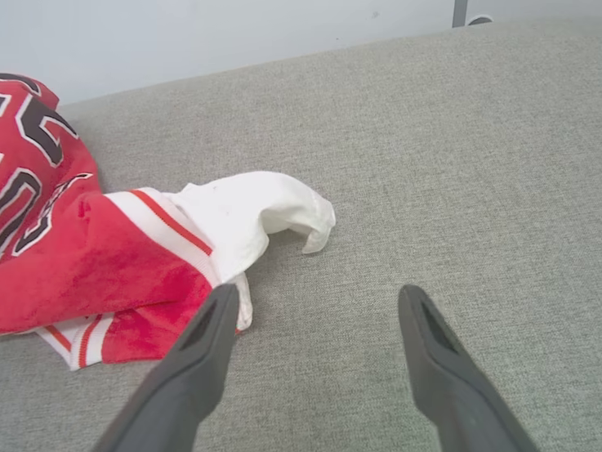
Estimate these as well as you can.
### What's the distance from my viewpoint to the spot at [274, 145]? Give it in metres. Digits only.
0.273

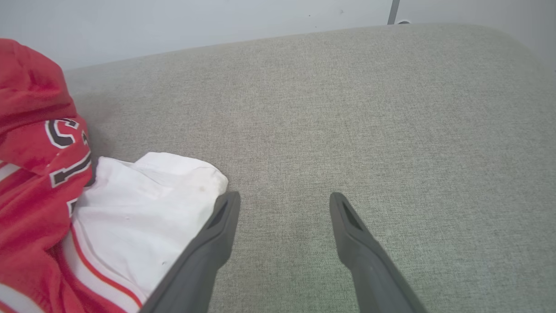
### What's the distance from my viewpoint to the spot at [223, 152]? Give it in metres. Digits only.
0.200

